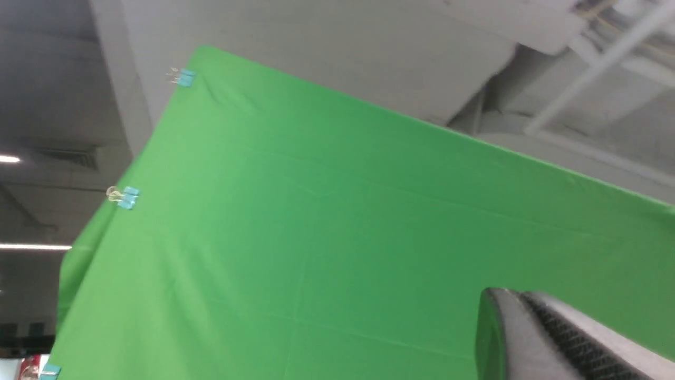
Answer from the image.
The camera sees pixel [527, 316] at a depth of 4 inches.
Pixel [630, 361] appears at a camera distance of 3 inches.
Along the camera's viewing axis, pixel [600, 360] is 3 inches out.
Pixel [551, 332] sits 4 inches from the camera.
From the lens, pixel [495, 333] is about 4 inches away.
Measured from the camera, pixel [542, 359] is 3 inches away.
